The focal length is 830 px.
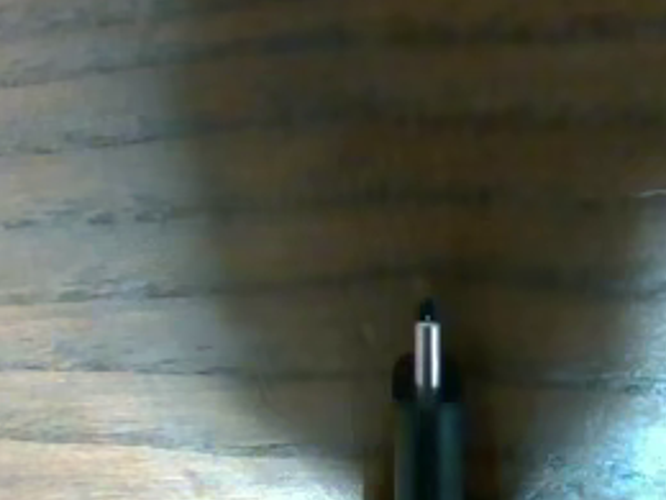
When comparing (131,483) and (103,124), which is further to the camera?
(131,483)

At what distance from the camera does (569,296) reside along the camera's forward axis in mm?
77

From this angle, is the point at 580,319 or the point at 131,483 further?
the point at 131,483

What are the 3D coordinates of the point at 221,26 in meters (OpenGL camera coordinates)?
(-0.009, 0.019, -0.073)

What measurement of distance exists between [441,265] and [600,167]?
0.017m

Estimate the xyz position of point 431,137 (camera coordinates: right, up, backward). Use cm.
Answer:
(0.9, 1.0, -7.3)

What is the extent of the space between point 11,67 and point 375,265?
0.038 meters

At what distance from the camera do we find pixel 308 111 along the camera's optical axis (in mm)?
75

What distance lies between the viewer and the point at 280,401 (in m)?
0.090

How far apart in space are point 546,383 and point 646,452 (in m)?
0.013

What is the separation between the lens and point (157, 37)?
0.075 m

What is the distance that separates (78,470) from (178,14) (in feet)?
0.185

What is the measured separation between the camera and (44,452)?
3.97 inches

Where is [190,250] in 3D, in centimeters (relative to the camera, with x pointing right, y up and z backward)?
(-1.4, 0.0, -8.4)

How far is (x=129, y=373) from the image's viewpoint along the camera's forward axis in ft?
0.304

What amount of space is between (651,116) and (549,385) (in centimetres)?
2.9

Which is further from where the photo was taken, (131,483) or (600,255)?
(131,483)

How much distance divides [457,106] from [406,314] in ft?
0.071

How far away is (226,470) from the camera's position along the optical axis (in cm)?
9.6

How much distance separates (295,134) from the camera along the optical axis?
3.00 inches

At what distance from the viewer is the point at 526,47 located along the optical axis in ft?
0.224
